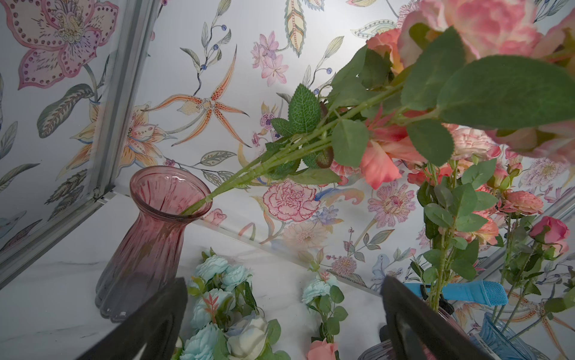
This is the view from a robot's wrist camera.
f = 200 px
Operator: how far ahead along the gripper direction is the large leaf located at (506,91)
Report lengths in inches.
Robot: Close to 1.8in.
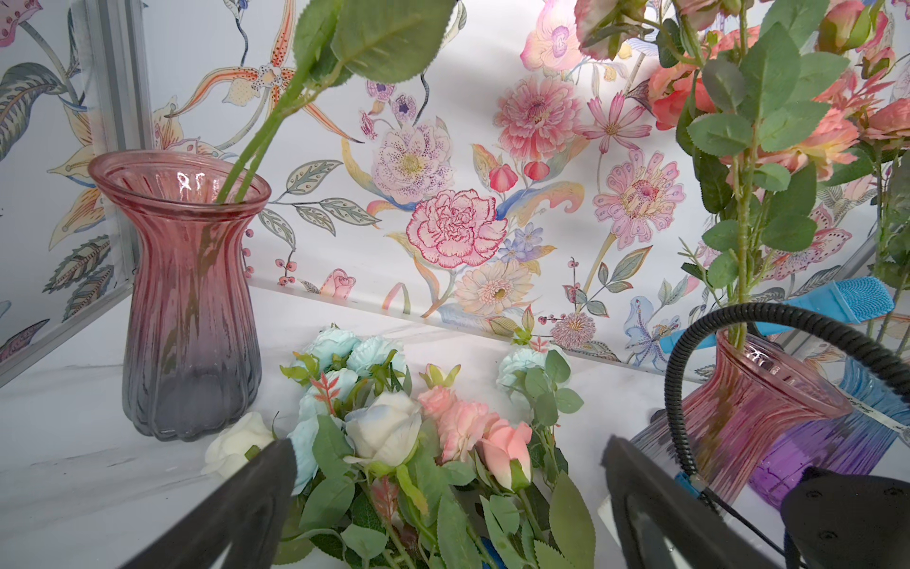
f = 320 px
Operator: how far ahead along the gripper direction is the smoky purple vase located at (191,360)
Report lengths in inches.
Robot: Close to 5.6in.
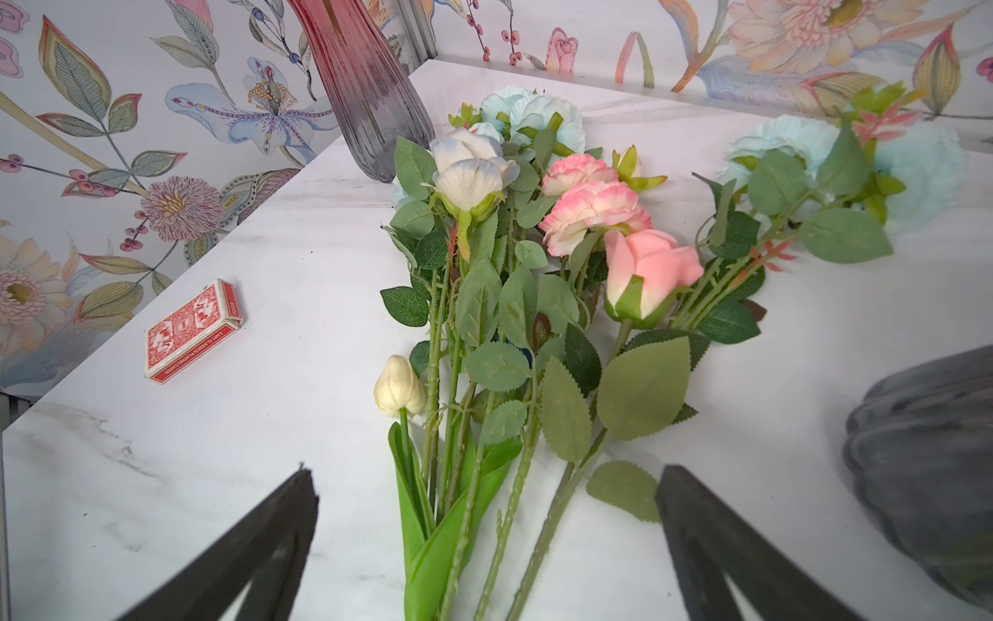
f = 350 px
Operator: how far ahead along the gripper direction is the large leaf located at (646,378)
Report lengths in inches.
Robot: Close to 4.2in.
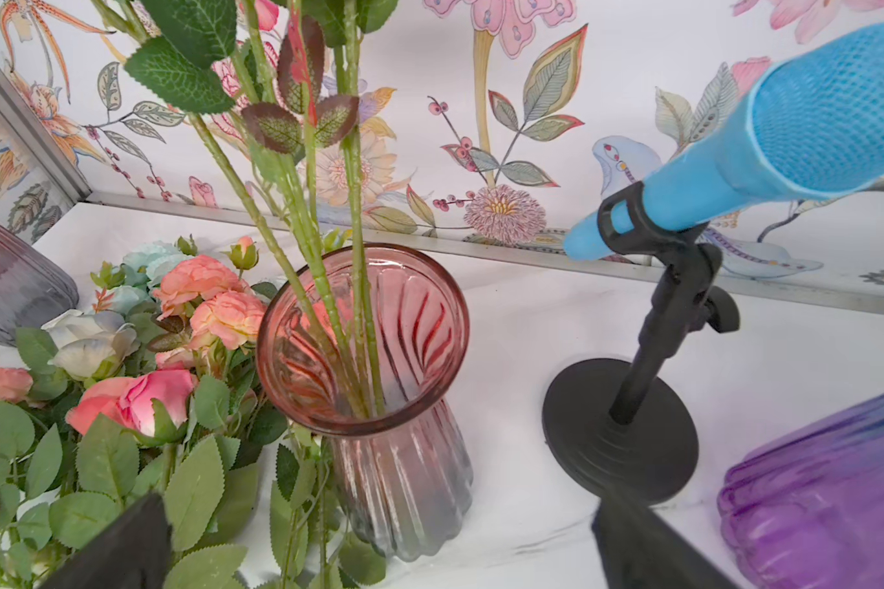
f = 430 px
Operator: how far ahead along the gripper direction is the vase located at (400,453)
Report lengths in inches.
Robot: Close to 3.9in.
